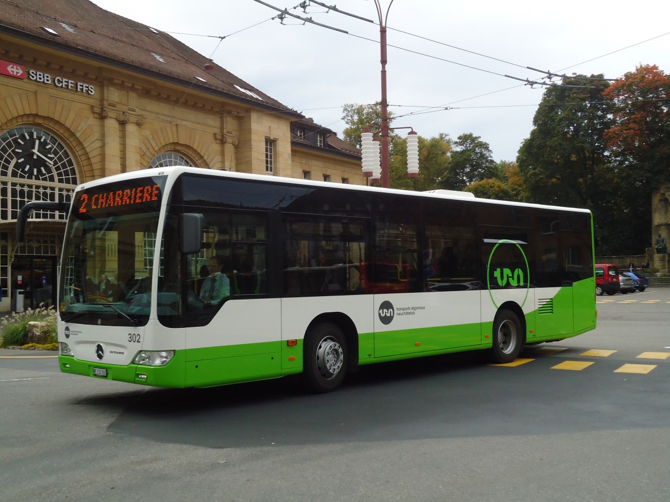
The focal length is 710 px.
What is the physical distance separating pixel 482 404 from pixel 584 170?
5861 cm

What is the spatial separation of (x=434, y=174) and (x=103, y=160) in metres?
51.5

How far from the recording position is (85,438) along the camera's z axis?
6797 millimetres

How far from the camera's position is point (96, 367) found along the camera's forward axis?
8.22 m

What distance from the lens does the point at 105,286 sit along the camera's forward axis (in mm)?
8305

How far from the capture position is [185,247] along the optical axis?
7.57m

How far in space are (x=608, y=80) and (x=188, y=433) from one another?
2104cm

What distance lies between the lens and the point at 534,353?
14.1m

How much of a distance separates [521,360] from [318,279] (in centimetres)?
541

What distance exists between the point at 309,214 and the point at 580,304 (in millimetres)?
7252

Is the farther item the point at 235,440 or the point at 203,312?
the point at 203,312

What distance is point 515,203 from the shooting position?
13016 millimetres

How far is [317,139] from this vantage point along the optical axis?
47.1m

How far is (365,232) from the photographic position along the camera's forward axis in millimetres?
10062

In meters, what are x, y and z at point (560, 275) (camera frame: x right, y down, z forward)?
(4.35, 0.47, 13.72)

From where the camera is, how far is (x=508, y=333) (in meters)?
12.7

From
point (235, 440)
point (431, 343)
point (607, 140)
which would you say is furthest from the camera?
point (607, 140)

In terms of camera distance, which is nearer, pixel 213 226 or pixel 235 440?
pixel 235 440

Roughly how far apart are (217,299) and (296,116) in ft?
102

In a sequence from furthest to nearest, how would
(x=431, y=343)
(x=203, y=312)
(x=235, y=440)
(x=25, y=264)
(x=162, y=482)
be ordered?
(x=25, y=264) → (x=431, y=343) → (x=203, y=312) → (x=235, y=440) → (x=162, y=482)

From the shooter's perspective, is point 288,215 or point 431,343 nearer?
point 288,215

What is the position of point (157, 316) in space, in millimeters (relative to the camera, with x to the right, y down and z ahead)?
(-1922, 711, 7730)

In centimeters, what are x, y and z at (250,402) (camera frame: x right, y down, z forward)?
(-105, 189, 884)
